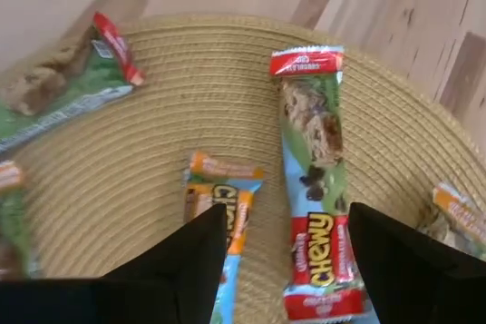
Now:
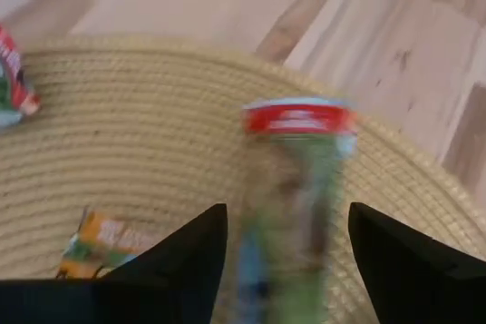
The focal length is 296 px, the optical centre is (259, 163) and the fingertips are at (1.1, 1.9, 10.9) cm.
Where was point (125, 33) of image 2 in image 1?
[186, 13]
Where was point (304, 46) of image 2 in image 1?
[329, 12]
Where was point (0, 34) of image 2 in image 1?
[106, 24]
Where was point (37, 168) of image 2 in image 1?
[147, 125]
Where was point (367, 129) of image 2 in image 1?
[383, 76]
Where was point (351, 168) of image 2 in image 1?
[373, 107]
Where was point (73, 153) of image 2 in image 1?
[169, 112]
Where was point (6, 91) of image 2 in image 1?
[119, 69]
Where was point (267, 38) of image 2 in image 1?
[298, 8]
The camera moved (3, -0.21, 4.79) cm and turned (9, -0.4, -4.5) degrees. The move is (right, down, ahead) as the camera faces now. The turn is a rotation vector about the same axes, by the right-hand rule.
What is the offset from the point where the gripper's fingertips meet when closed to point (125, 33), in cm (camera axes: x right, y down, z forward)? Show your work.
Match in image 1: (186, 13)
Lens distortion: small
With the camera's turn undone = (186, 13) rotated by (-9, 0.4, 4.5) degrees = (202, 63)
Disparity in x = 202 − 125 = 77 px
Pixels from centre = 202 − 259 = -57 px
Depth = (focal length × move right − pixels from centre × move ahead) ÷ disparity = (296 × 3 − (-57) × 4.79) ÷ 77 = (888 − (-273.03)) ÷ 77 = 1161.03 ÷ 77 = 15.1 cm
Right of the camera ≈ -6.9 cm
Down from the camera ≈ -6.8 cm
From the fingertips = (right, down, depth) − fingertips = (-6.9, -6.8, 15.1) − (1.1, 1.9, 10.9) = (-8.0, -8.7, 4.2) cm
Between the fingers? no
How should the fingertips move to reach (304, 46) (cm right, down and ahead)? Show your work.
Match in image 1: (329, 12)
Lens distortion: small
With the camera's turn undone = (329, 12) rotated by (-9, 0.4, 4.5) degrees = (336, 72)
Disparity in x = 336 − 304 = 32 px
Pixels from centre = 336 − 259 = 77 px
Depth = (focal length × move right − pixels from centre × move ahead) ÷ disparity = (296 × 3 − 77 × 4.79) ÷ 32 = (888 − 368.83) ÷ 32 = 519.17 ÷ 32 = 16.2 cm
Right of the camera = (x − centre x) × depth ÷ focal length = (304 − 259) × 16.2 ÷ 296 = 2.5 cm
Down from the camera = (y − centre y) × depth ÷ focal length = (46 − 163) × 16.2 ÷ 296 = -6.4 cm
From the fingertips = (right, down, depth) − fingertips = (2.5, -6.4, 16.2) − (1.1, 1.9, 10.9) = (1.4, -8.3, 5.3) cm
Between the fingers? no
